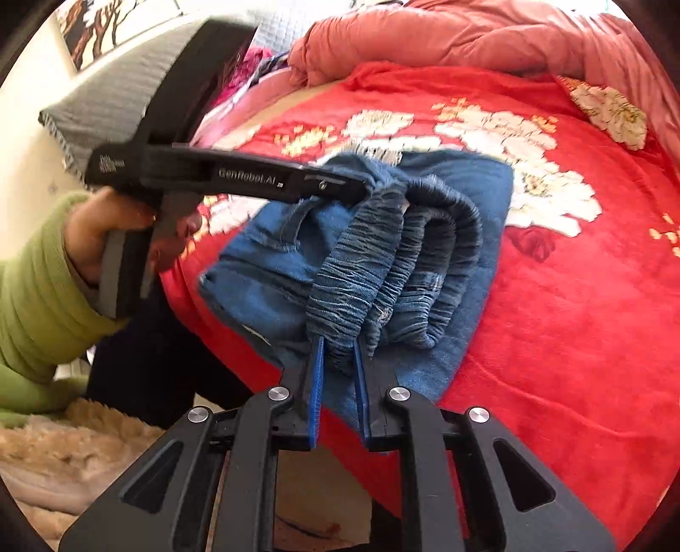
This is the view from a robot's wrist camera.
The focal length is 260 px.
<question>From the camera's point of view, which is nearer: pixel (426, 409) or the pants located at (446, 204)?</question>
<answer>Pixel (426, 409) is closer to the camera.</answer>
<question>What is the depth value of pixel (531, 210)?</question>
<answer>It's 16.7 cm away.</answer>
<question>Is pixel (435, 309) nearer the camera than pixel (527, 238), or is it the reverse?</question>
<answer>Pixel (435, 309).</answer>
<question>closest to cam between pixel (250, 158) and pixel (207, 424)?</question>
<answer>Pixel (207, 424) is the nearer one.</answer>
